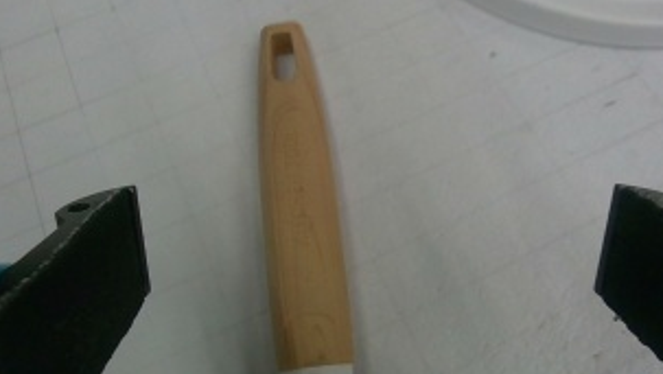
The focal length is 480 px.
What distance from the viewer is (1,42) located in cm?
18.5

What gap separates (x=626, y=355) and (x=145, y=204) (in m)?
0.158

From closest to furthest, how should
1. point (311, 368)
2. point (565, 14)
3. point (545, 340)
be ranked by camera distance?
point (311, 368) → point (545, 340) → point (565, 14)

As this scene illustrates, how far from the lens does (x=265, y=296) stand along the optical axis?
0.491 feet

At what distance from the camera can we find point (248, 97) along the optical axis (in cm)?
17.4

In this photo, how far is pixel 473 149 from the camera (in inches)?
6.55

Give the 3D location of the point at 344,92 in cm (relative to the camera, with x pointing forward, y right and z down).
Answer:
(17.4, 0.5, -3.4)

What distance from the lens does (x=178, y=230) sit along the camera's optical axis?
0.516ft

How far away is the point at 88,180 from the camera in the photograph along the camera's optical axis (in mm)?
164

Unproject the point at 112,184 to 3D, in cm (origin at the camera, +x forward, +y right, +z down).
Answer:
(16.3, -7.6, -0.1)

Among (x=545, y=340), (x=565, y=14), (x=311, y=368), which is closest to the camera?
(x=311, y=368)

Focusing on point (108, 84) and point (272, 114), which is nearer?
point (272, 114)

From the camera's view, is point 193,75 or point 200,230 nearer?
point 200,230

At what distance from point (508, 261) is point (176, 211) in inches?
4.34

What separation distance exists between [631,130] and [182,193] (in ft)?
0.518

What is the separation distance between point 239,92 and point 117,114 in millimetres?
46

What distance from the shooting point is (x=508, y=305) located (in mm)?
148

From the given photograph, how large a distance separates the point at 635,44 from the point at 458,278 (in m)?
0.114

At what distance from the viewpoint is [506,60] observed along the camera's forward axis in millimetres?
179

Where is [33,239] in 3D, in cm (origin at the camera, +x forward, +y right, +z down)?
(15.7, -10.0, 1.8)

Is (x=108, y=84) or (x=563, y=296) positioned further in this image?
(x=108, y=84)

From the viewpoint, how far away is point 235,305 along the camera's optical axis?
0.488ft

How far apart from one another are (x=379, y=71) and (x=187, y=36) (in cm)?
7.6
